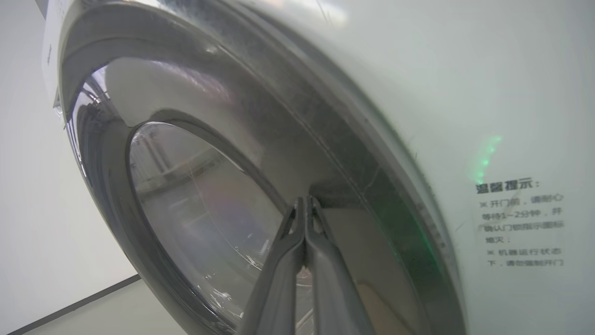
the spot at (541, 245) z distance from camera: 76 mm.
the spot at (521, 91) z distance from camera: 65 mm.
the spot at (405, 12) z distance from camera: 71 mm.
the spot at (485, 161) z distance from camera: 77 mm.
the spot at (334, 22) z distance from camera: 82 mm.
the spot at (524, 104) z distance from camera: 66 mm.
depth at the spot at (403, 114): 82 mm.
the spot at (541, 245) ↔ the spot at (521, 91) distance: 55 mm.
